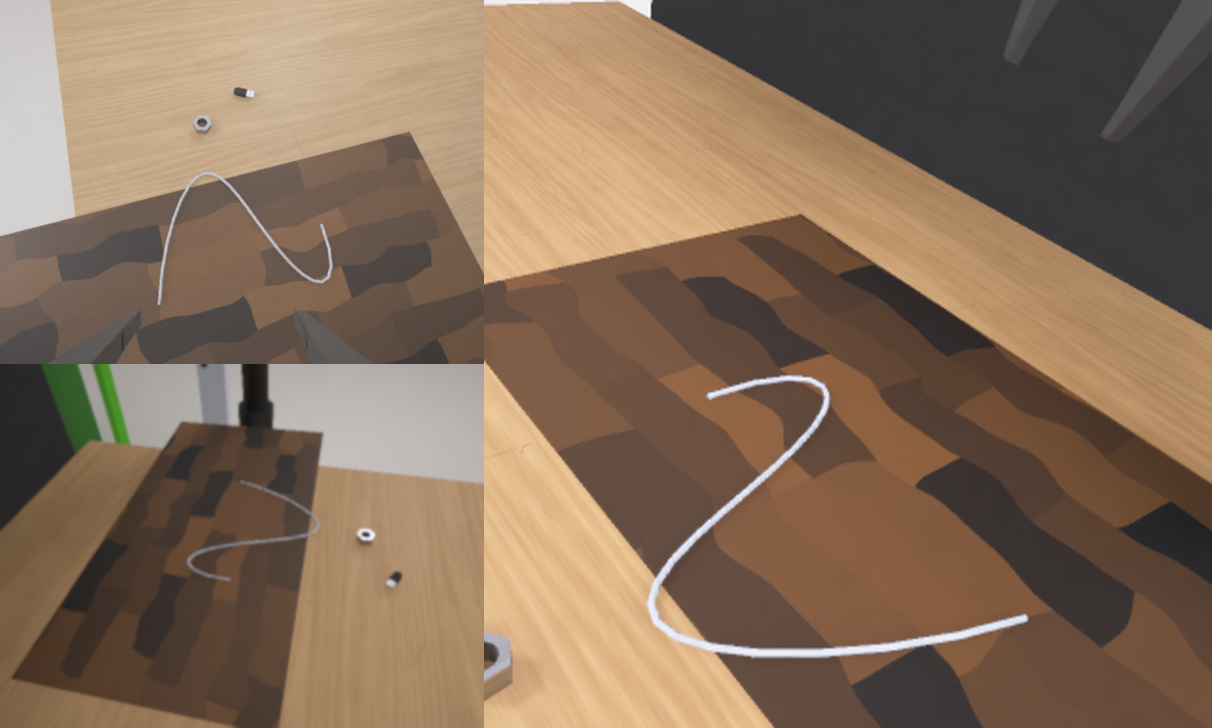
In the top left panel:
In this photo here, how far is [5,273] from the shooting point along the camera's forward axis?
35.4 cm

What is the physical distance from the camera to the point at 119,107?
0.45 meters

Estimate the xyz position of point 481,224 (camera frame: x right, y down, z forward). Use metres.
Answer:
(0.378, 0.067, 0.462)

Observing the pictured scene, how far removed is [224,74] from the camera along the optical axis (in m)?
0.50

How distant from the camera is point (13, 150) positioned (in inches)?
52.41

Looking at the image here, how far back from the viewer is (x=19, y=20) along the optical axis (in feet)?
5.18

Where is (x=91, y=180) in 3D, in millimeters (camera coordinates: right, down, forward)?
(-224, -3, 409)

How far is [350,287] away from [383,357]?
9.5 centimetres

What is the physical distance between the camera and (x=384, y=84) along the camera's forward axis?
532 mm

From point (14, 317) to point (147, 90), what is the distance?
373 millimetres

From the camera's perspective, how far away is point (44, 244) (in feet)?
1.22

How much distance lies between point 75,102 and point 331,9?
1.669ft

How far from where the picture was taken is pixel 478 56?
0.58 metres

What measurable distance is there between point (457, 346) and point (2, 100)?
1945mm

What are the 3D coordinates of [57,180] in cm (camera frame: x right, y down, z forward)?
(-88.3, -0.4, 131.0)

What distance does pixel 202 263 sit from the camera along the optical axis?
0.39m
